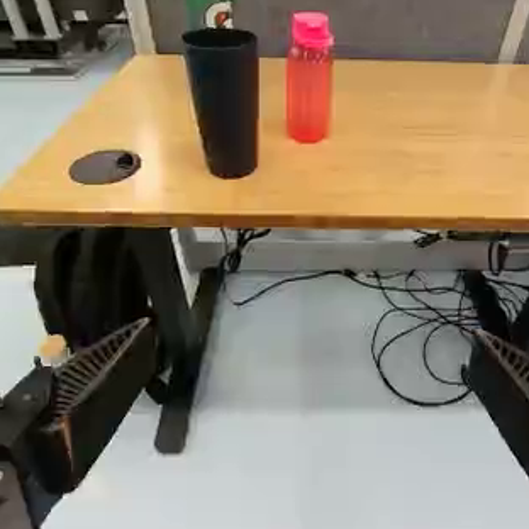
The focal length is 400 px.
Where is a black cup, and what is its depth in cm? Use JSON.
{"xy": [221, 56], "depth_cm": 45.0}
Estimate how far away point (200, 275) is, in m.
1.360
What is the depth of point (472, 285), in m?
1.313
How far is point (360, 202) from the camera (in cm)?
52.6
